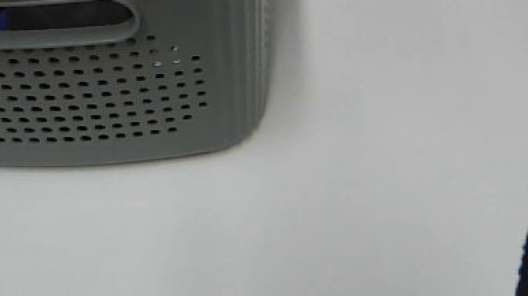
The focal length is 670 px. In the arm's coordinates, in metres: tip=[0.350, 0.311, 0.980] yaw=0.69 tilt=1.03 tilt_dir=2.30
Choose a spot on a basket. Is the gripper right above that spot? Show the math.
Basket: pixel (78, 70)
Spot straight below the gripper: below the picture
Gap right in the picture ≈ -0.099 m
Gap up in the picture ≈ 0.184 m
Picture right, in the arm's axes = (cos(yaw), sin(yaw)) = (cos(0.69), sin(0.69)) = (0.771, 0.637)
Picture up, in the arm's axes = (-sin(yaw), cos(yaw)) = (-0.637, 0.771)
Move = gap right × picture right + gap up × picture up = -0.099 × (0.771, 0.637) + 0.184 × (-0.637, 0.771) = (-0.194, 0.079) m
Target = tip + move = (0.350, 0.311) + (-0.194, 0.079) = (0.156, 0.390) m
Length of the move = √((-0.194)² + 0.079²) = 0.209 m
Lined up (within 0.02 m)? 0.209 ≥ 0.02, so no
